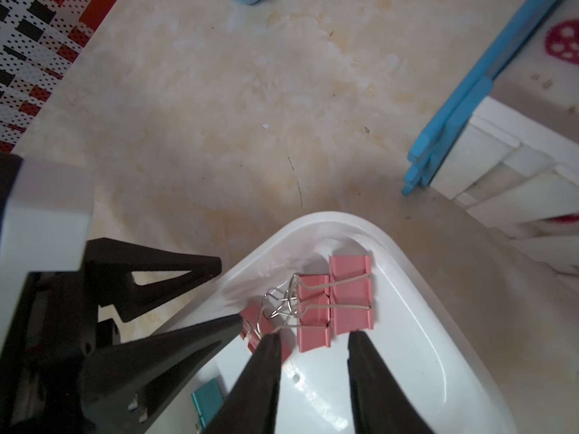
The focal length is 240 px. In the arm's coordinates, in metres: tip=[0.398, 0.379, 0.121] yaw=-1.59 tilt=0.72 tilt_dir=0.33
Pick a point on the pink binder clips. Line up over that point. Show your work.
Pink binder clips: pixel (332, 301)
Going straight down, the gripper lands at: (346, 314)
Offset right in the image ~ -0.010 m
Offset up in the image ~ 0.008 m
Image right, in the arm's axes = (cos(yaw), sin(yaw)) = (cos(-1.59), sin(-1.59)) = (-0.019, -1.000)
Image up, in the arm's axes = (-sin(yaw), cos(yaw)) = (1.000, -0.019)
Move = offset right * image right + offset up * image up = -0.010 * (-0.019, -1.000) + 0.008 * (1.000, -0.019) = (0.008, 0.010) m
Goal = tip + move = (0.398, 0.379) + (0.008, 0.010) = (0.406, 0.389) m
Distance to move = sqrt(0.008**2 + 0.010**2) = 0.013 m
Lined up to begin with (within 0.02 m)? 0.013 < 0.02, so yes
